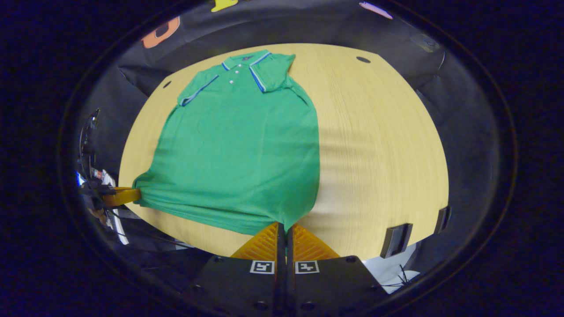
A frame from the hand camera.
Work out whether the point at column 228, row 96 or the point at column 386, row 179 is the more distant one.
The point at column 228, row 96

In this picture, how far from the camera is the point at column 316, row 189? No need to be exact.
20 centimeters

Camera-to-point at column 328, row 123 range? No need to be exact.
23 centimeters

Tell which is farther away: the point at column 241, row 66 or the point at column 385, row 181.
The point at column 241, row 66

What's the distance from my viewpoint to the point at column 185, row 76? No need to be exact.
38 centimeters

